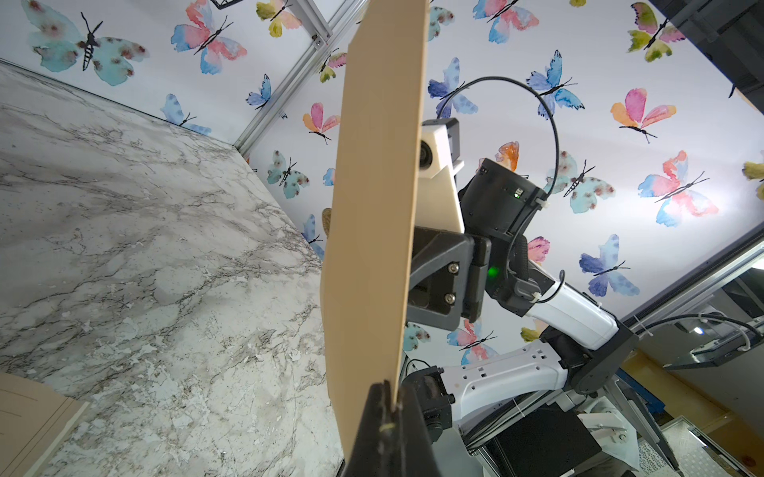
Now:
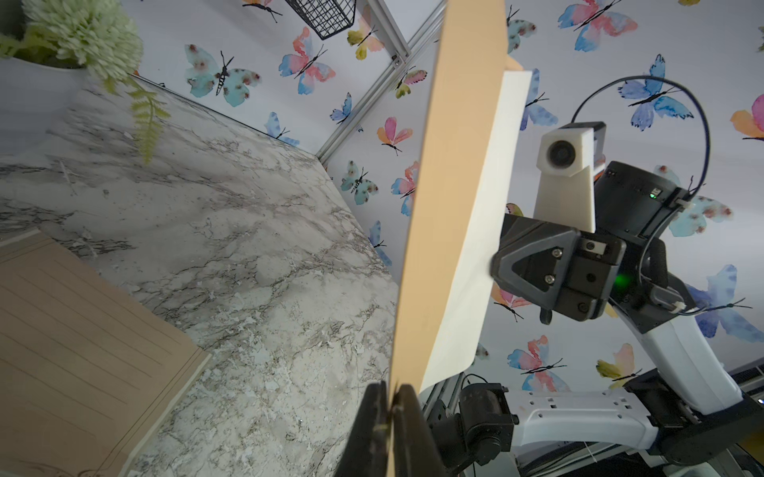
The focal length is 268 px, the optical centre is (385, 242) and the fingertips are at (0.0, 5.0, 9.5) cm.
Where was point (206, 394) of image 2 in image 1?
[82, 454]
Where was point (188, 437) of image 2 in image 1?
out of view
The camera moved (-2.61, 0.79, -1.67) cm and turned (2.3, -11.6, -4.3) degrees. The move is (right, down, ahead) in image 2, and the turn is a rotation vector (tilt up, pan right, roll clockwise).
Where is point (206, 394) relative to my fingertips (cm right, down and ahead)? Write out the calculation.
Match in image 1: (82, 454)
Lens distortion: small
With the camera's turn undone = (82, 454) rotated by (-2.3, 11.6, 4.3) degrees = (166, 413)
Parallax in x = 166 - 206 = -40 px
Pixels from centre = 166 - 385 = -219 px
Depth = (focal length * move right - pixels from centre * move ahead) / parallax = (268 * (-2.61) - (-219) * (-1.67)) / (-40) = (-699.48 - 365.73) / (-40) = -1065.21 / (-40) = 26.6 cm
Right of the camera ≈ -17.9 cm
Down from the camera ≈ 14.1 cm
From the fingertips = (right, down, depth) - fingertips = (-17.9, 14.1, 26.6) - (0.0, 5.0, 9.5) = (-17.9, 9.1, 17.1) cm
Between the fingers? no
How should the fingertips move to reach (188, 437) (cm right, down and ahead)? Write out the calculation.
Match in image 1: out of view, so can't triangulate
Estimated depth ≈ 24.1 cm
Right of the camera ≈ -17.9 cm
Down from the camera ≈ 16.4 cm
From the fingertips = (right, down, depth) - fingertips = (-17.9, 16.4, 24.1) - (0.0, 5.0, 9.5) = (-17.9, 11.4, 14.6) cm
Between the fingers? no
